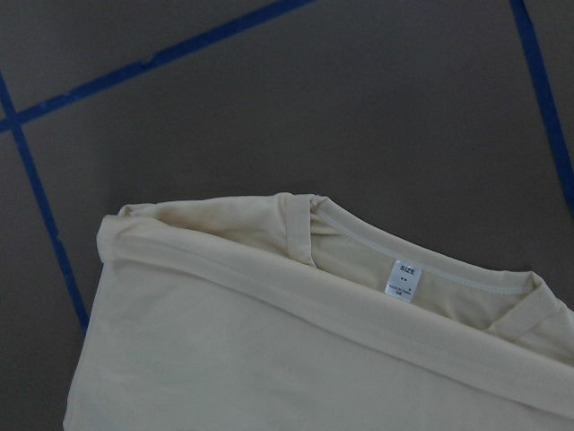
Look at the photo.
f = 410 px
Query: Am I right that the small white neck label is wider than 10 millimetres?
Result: Yep
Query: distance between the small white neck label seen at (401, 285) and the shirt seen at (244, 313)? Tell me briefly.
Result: Approximately 125 millimetres.
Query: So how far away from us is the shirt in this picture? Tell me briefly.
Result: 334 millimetres from the camera.
